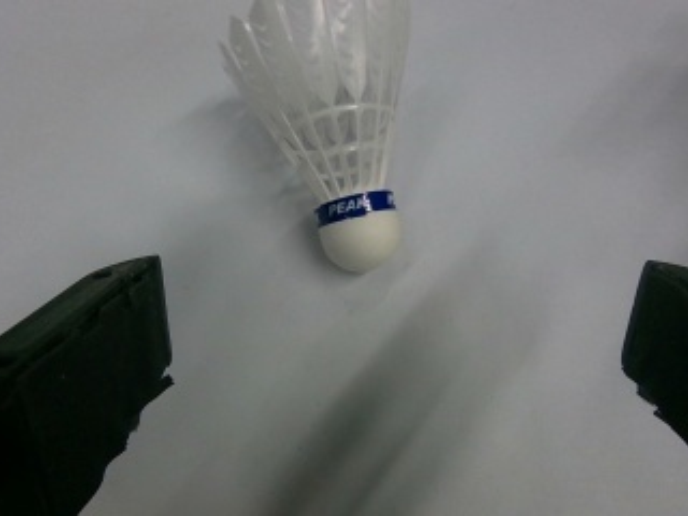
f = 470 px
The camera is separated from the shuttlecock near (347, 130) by 13.8 centimeters.
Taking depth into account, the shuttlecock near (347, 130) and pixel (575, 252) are 9.7 centimeters apart.
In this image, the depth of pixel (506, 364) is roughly 15.2 centimeters.
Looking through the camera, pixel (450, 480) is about 13.8 centimeters away.
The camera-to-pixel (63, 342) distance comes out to 6.4 centimeters.
